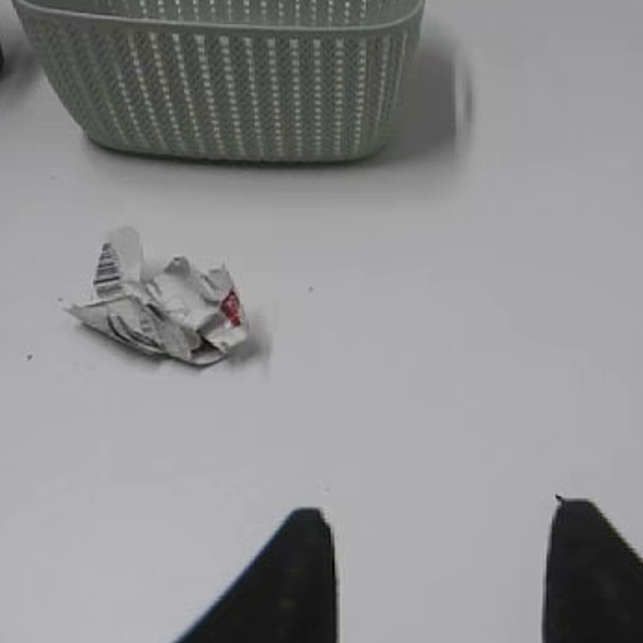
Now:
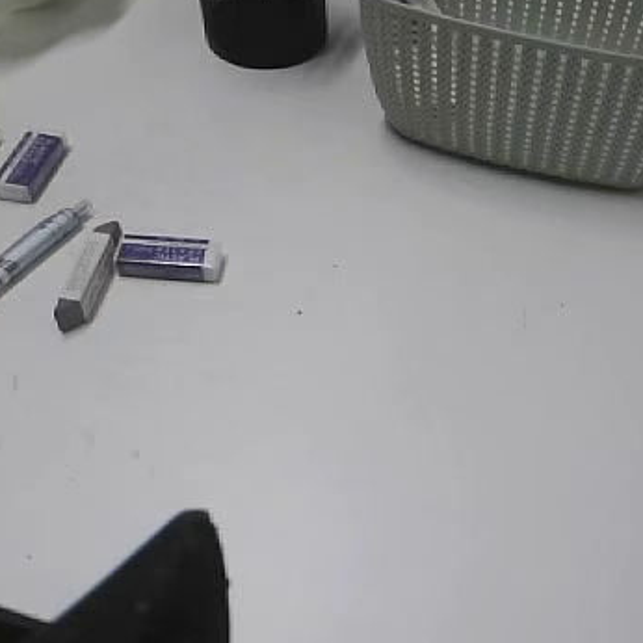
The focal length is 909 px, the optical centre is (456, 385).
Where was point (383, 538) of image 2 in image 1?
[168, 567]
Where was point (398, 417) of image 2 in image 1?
[160, 440]
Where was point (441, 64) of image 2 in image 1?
[124, 67]
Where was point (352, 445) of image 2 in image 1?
[115, 481]
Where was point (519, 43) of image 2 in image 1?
[198, 33]
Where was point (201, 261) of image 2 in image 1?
out of view
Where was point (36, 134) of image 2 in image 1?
out of view
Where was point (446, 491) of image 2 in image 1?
[226, 503]
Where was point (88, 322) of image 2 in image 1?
out of view
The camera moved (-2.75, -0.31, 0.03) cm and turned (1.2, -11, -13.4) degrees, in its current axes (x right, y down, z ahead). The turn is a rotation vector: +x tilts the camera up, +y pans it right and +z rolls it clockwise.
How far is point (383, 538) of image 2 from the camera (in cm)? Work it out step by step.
In image 1: (168, 567)
Lens distortion: small
With the camera's turn undone = (168, 567) rotated by (-1.2, 11, 13.4) degrees = (314, 529)
Parallax in x = 314 − 383 = -69 px
Pixels from centre = 314 − 456 = -142 px
Depth = (focal length × move right − pixels from centre × move ahead) ÷ parallax = (909 × (-2.75) − (-142) × 0.03) ÷ (-69) = (-2499.75 − (-4.26)) ÷ (-69) = -2495.49 ÷ (-69) = 36.2 cm
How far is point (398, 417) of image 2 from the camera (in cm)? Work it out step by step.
In image 1: (160, 440)
Lens distortion: small
With the camera's turn undone = (160, 440) rotated by (-1.2, 11, 13.4) degrees = (336, 409)
Parallax in x = 336 − 398 = -62 px
Pixels from centre = 336 − 456 = -120 px
Depth = (focal length × move right − pixels from centre × move ahead) ÷ parallax = (909 × (-2.75) − (-120) × 0.03) ÷ (-62) = (-2499.75 − (-3.6)) ÷ (-62) = -2496.15 ÷ (-62) = 40.3 cm
